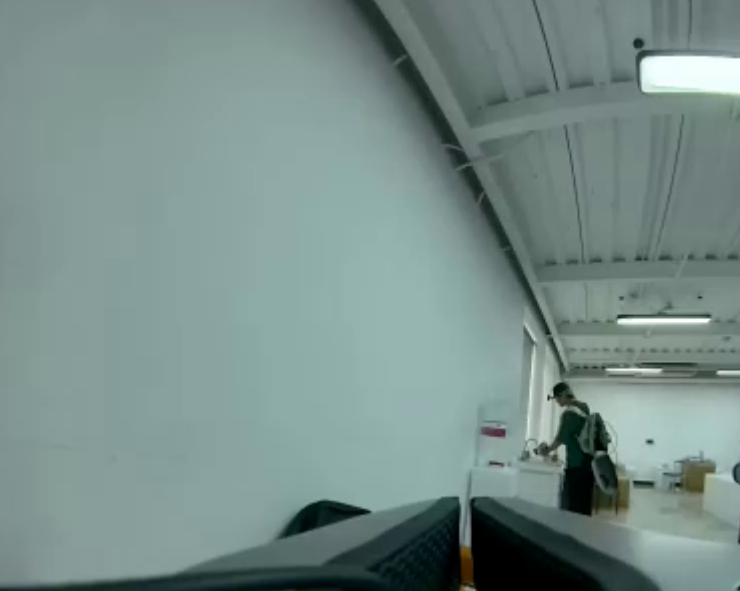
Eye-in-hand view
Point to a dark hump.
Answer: (321, 517)
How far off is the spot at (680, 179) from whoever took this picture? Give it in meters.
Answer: 1.31
